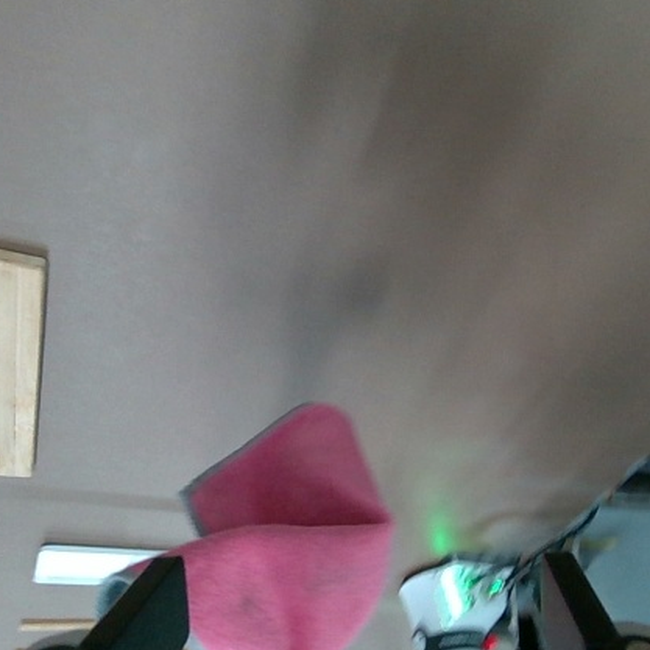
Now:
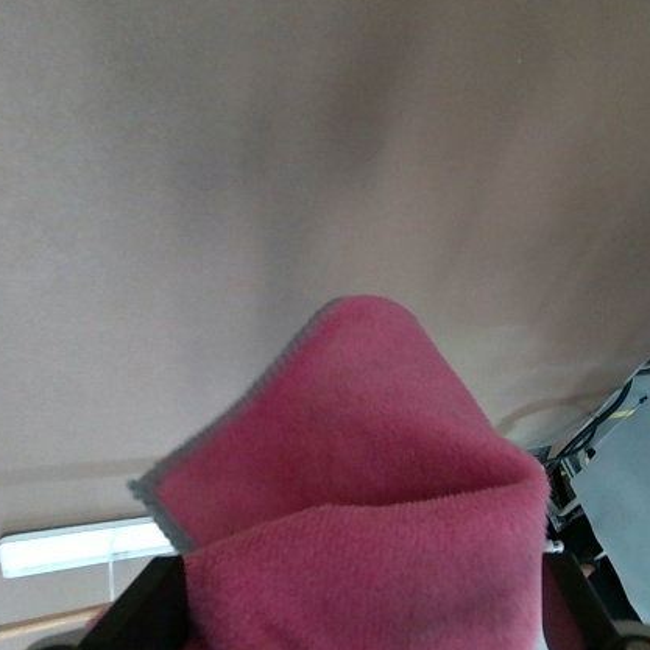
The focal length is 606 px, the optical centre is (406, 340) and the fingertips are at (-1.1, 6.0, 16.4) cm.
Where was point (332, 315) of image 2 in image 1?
[303, 412]
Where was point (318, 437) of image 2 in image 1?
[282, 483]
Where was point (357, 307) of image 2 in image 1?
[319, 411]
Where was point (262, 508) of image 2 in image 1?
[247, 518]
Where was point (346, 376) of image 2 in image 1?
[303, 451]
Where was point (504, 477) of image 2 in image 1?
[374, 520]
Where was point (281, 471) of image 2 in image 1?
[259, 498]
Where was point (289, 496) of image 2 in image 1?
[261, 514]
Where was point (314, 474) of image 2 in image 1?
[276, 504]
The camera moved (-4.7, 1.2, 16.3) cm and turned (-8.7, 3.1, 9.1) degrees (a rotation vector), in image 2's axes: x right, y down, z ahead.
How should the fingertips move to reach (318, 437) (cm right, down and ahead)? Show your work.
Match in image 1: (282, 483)
Lens distortion: too large to triangulate
Depth by eye ≈ 17.5 cm
Right of the camera = (x − centre x) × depth / focal length = (318 − 406) × 17.5 / 606 = -2.5 cm
Down from the camera = (y − centre y) × depth / focal length = (437 − 340) × 17.5 / 606 = 2.8 cm
From the fingertips = (right, down, depth) − fingertips = (-2.5, 2.8, 17.5) − (-1.1, 6.0, 16.4) = (-1.4, -3.2, 1.1) cm
Between the fingers? no
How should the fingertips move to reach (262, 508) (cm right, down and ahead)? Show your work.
Match in image 1: (247, 518)
Lens distortion: small
Corrected for the turn = (247, 518) rotated by (8.7, -3.1, -9.1) degrees = (240, 448)
Disparity in y = 448 − 508 = -60 px
Pixels from centre = 448 − 340 = 108 px
Depth = (focal length × move down − pixels from centre × move ahead) / disparity = (606 × 1.2 − 108 × 16.3) / (-60) = (727.2 − 1760.4) / (-60) = -1033.2 / (-60) = 17.2 cm
Right of the camera = (x − centre x) × depth / focal length = (262 − 406) × 17.2 / 606 = -4.1 cm
Down from the camera = (y − centre y) × depth / focal length = (508 − 340) × 17.2 / 606 = 4.8 cm
From the fingertips = (right, down, depth) − fingertips = (-4.1, 4.8, 17.2) − (-1.1, 6.0, 16.4) = (-3.0, -1.2, 0.8) cm
Between the fingers? maybe
